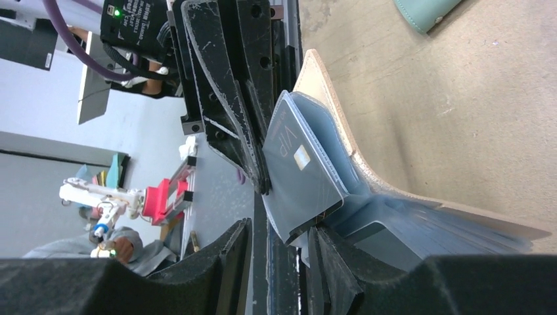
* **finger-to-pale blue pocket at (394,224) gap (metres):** 0.059
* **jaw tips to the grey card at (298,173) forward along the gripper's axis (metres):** 0.009
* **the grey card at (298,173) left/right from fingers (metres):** right 0.009
